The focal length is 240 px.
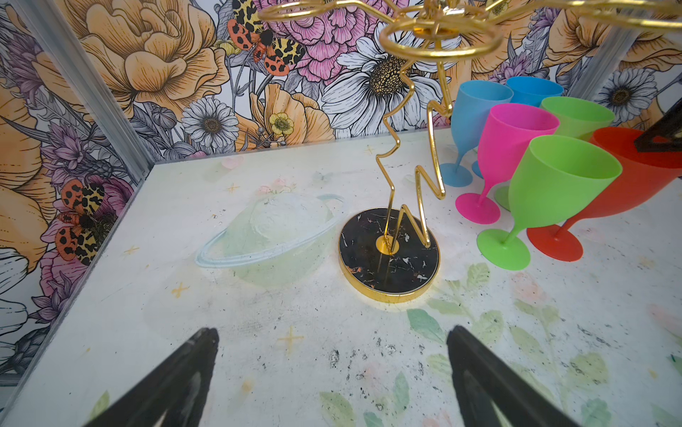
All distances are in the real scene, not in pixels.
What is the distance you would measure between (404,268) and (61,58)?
68.3 centimetres

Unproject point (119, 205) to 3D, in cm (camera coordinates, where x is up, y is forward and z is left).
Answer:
(0.0, 53.5, 47.4)

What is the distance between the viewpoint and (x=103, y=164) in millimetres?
508

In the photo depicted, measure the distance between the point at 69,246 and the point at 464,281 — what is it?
651mm

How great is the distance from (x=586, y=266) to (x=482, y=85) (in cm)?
31.4

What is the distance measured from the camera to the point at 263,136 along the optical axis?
0.626m

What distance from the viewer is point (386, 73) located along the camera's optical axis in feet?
1.875

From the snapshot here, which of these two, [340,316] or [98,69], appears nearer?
[340,316]

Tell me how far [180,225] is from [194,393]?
17.11 inches

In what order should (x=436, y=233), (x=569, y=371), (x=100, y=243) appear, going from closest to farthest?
1. (x=569, y=371)
2. (x=436, y=233)
3. (x=100, y=243)

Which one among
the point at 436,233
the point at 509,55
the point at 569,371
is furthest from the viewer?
the point at 509,55

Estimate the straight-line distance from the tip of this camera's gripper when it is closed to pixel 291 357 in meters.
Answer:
0.237

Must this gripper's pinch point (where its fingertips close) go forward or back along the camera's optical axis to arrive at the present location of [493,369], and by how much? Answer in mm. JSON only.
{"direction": "back", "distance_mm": 20}

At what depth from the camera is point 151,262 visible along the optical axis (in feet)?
1.283

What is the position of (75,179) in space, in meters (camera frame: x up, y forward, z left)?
(0.044, 0.441, 0.472)

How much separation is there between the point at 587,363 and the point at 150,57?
822 mm

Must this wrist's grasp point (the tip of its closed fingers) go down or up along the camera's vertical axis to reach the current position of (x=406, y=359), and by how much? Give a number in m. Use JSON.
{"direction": "down", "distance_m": 0.120}

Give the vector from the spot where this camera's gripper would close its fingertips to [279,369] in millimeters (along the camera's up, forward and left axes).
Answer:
(-130, 189, 61)

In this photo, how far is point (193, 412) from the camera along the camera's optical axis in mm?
80

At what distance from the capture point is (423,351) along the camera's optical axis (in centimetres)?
29.0

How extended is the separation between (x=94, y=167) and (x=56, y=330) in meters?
0.301

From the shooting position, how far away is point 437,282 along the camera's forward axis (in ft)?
1.147

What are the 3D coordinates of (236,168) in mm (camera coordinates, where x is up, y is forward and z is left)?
(80, 558, 223)

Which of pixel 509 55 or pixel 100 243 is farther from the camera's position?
pixel 509 55

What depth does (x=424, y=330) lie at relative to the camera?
1.007ft

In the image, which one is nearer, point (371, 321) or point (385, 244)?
point (371, 321)

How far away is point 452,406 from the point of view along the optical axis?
0.836 feet
